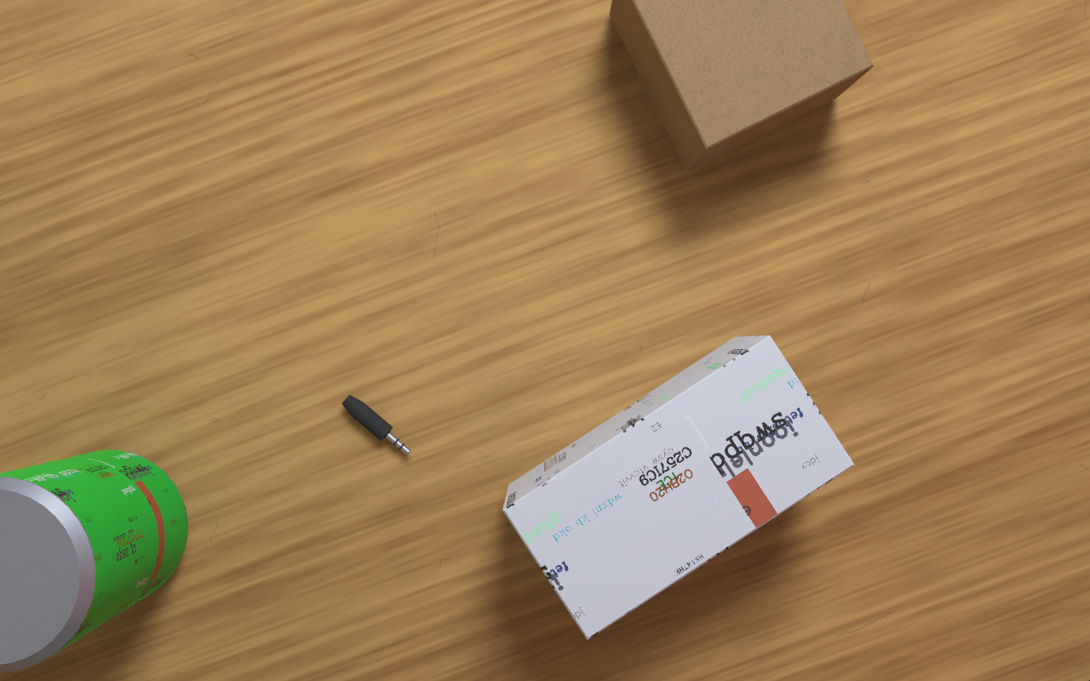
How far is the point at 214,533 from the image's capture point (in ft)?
1.626

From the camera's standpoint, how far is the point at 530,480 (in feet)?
1.493

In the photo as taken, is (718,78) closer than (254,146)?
Yes

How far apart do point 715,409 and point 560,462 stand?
0.242ft

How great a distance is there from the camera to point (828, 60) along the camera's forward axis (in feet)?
1.437

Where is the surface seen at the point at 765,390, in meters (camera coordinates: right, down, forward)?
(0.089, 0.020, 0.417)

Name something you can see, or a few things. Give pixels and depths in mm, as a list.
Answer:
- box (674,480): 416 mm

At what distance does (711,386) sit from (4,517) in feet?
0.904

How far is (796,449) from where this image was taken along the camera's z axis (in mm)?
416

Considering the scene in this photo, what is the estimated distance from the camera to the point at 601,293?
496mm

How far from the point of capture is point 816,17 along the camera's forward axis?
0.438m

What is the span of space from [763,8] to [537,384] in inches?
7.78

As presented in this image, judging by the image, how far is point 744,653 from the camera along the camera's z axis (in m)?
0.495

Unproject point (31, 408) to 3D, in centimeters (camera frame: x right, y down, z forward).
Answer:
(-24.7, 3.3, 49.6)

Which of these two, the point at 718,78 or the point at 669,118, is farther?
the point at 669,118

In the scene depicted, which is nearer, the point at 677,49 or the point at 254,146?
the point at 677,49

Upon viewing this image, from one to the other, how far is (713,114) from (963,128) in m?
0.143

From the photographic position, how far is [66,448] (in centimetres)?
49.6
